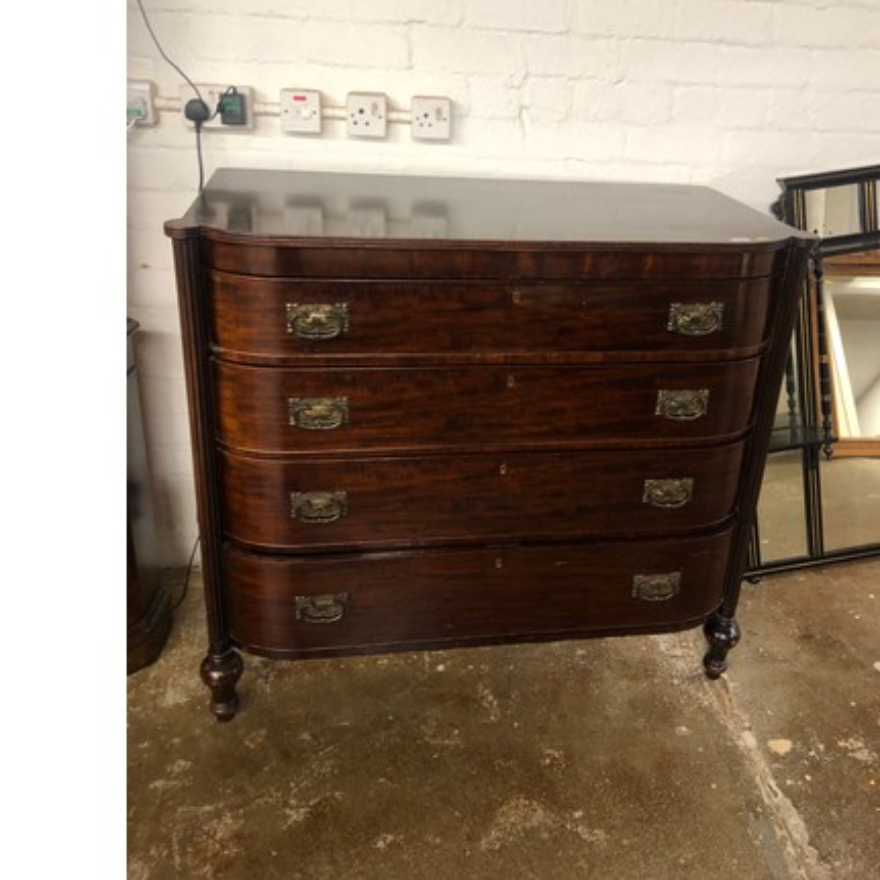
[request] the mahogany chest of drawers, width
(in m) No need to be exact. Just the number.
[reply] 1.1
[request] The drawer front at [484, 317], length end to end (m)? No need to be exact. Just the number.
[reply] 1.0
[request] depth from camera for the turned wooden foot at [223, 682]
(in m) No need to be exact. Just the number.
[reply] 2.3
